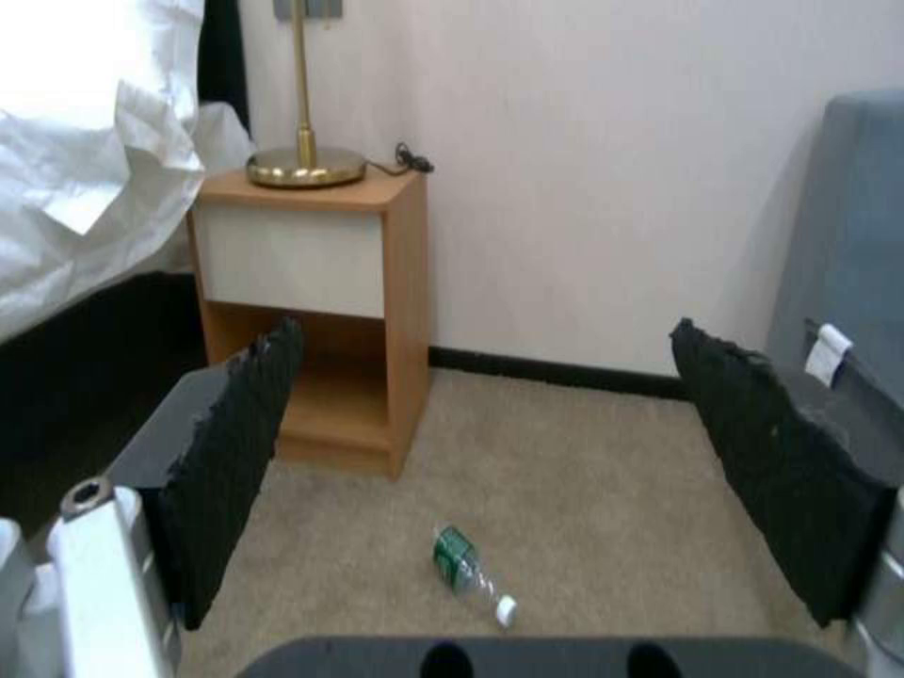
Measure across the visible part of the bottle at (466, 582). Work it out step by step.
Real size ≈ 5.5 cm
Edges: (454, 592), (482, 570)
Apparent size = √((482 − 454)² + (592 − 570)²) = 36 px
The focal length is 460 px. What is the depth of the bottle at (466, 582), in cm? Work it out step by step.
Distance from the camera = focal length × real size ÷ apparent size = 460 × 5.5 ÷ 36 = 70.3 cm
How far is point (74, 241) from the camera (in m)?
0.621
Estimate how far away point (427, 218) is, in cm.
106.3
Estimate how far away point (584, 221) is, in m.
1.078
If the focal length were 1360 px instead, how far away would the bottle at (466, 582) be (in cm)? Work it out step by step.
Distance from the camera = focal length × real size ÷ apparent size = 1360 × 5.5 ÷ 36 = 207.8 cm
